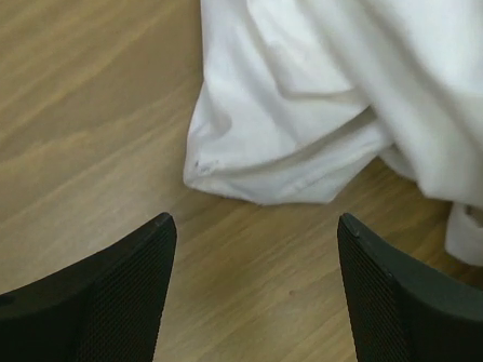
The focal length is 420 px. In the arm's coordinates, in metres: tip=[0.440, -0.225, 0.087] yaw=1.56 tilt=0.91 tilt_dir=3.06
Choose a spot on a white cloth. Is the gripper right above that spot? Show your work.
White cloth: pixel (435, 39)
Where the gripper would land: (247, 209)
Offset right in the image ≈ 0.069 m
Offset up in the image ≈ 0.068 m
Image right, in the arm's axes = (cos(yaw), sin(yaw)) = (cos(1.56), sin(1.56)) = (0.011, 1.000)
Image up, in the arm's axes = (-sin(yaw), cos(yaw)) = (-1.000, 0.011)
Move = offset right * image right + offset up * image up = 0.069 * (0.011, 1.000) + 0.068 * (-1.000, 0.011) = (-0.067, 0.070) m
Goal = tip + move = (0.440, -0.225) + (-0.067, 0.070) = (0.373, -0.155) m
Length of the move = sqrt((-0.067)^2 + 0.070^2) = 0.097 m
Lined up (within 0.02 m)? 0.097 >= 0.02, so no
